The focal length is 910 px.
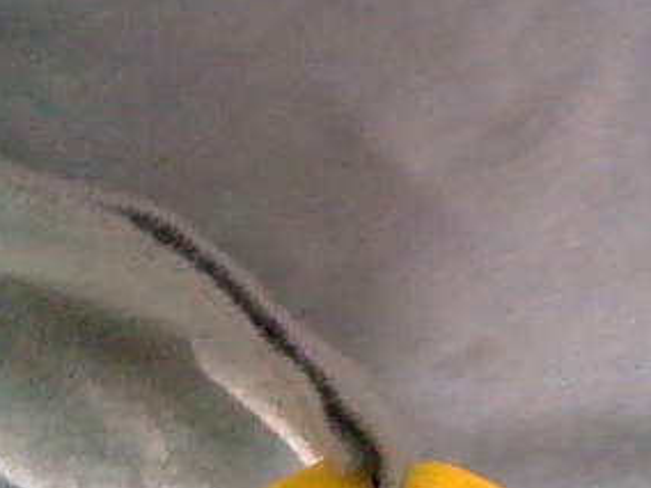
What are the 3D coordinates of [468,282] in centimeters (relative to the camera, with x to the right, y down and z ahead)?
(2.3, 0.6, 14.4)

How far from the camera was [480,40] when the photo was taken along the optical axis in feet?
0.420

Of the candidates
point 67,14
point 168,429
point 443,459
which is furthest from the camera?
point 443,459

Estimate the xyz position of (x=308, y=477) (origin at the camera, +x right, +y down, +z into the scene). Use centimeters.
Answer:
(-0.2, 2.3, 8.9)

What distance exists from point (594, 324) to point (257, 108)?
0.074m

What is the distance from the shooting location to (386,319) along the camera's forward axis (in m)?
0.141

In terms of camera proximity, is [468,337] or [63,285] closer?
[63,285]

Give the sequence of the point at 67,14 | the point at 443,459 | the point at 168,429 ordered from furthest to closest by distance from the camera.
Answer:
the point at 443,459 > the point at 168,429 > the point at 67,14

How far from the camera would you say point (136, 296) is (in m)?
0.121

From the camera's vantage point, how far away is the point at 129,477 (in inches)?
5.08

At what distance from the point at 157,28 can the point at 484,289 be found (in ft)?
0.220

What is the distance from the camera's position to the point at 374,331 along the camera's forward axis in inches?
5.55

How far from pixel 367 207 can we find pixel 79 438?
51mm

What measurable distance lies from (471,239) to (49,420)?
0.066m

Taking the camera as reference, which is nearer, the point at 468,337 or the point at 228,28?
the point at 228,28

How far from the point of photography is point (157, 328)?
0.124m

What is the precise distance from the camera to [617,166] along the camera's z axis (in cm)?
14.6

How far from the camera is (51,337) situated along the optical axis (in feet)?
0.396

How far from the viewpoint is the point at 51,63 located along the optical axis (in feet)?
0.359

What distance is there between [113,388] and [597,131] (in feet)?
0.271

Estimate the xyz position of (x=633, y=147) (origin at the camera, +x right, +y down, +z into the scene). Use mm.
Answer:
(51, -16, 145)

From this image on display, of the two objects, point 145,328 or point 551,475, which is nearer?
point 145,328
